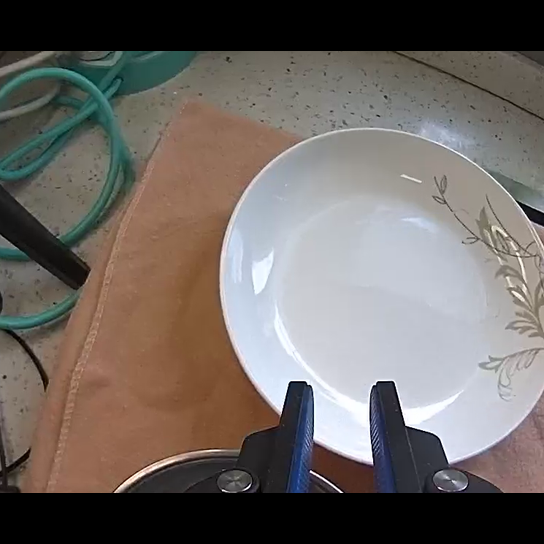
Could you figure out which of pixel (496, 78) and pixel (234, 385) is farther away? pixel (496, 78)
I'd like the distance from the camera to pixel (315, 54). approx. 13.4 inches
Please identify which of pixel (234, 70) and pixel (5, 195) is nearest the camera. pixel (5, 195)
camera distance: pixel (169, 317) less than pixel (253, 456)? nope
